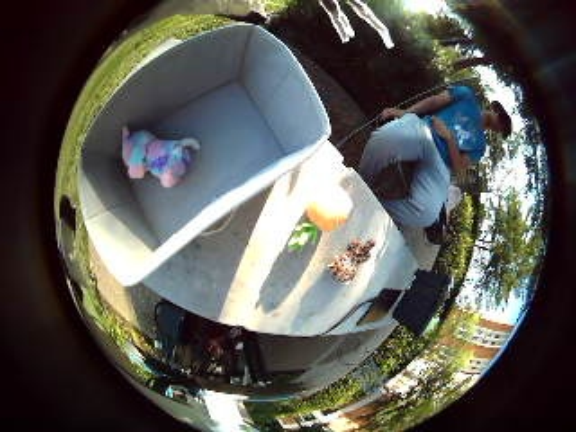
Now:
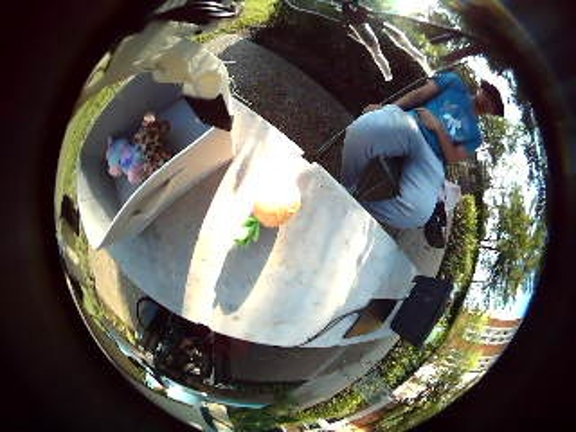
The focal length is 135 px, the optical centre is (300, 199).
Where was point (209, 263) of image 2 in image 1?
[257, 267]
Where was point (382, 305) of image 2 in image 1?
[389, 295]
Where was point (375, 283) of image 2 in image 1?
[386, 276]
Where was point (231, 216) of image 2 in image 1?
[284, 221]
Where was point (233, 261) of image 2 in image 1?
[280, 264]
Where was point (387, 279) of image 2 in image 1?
[395, 272]
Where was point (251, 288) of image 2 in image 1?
[293, 287]
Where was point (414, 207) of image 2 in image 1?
[424, 209]
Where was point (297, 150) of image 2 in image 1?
[340, 156]
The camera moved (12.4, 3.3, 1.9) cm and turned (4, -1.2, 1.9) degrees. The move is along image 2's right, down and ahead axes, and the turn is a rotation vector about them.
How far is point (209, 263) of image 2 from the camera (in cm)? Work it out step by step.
Match in image 1: (257, 267)
Lens distortion: too large to triangulate
Estimated depth: about 26.0 cm
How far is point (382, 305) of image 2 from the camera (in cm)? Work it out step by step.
Match in image 1: (389, 295)
Lens distortion: too large to triangulate
Estimated depth: about 50.9 cm
